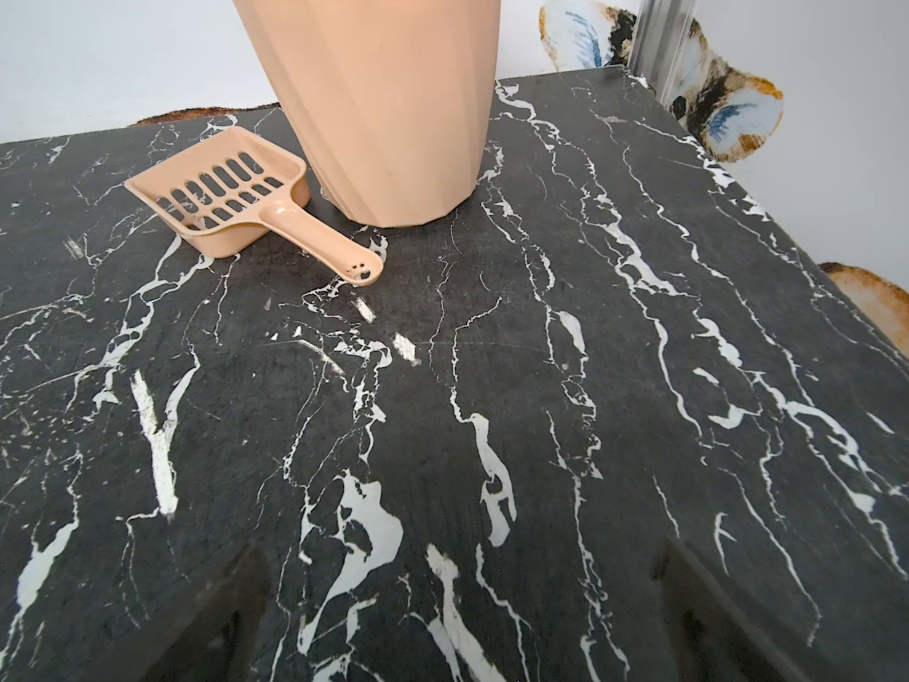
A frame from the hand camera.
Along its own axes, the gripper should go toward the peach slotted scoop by 0.165 m left and 0.034 m up.
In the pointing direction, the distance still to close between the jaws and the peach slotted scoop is 0.221 m.
